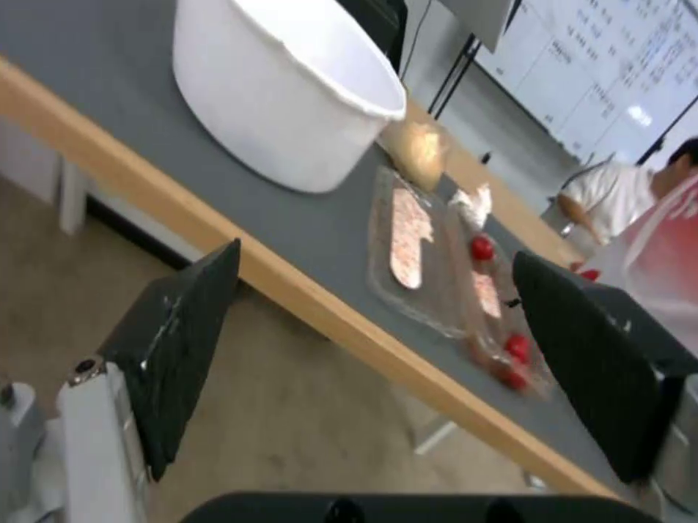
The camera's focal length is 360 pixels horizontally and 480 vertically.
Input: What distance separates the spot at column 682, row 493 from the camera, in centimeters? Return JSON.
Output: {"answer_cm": 6.8}
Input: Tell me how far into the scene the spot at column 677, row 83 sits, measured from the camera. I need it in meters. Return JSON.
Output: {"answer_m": 2.601}
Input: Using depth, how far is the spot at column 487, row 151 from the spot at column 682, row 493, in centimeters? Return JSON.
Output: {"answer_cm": 342.8}
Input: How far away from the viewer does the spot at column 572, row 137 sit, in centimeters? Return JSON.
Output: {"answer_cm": 297.3}
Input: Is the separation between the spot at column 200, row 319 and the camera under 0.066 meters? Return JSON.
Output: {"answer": false}
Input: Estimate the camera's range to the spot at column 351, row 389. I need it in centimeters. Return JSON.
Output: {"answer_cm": 130.1}
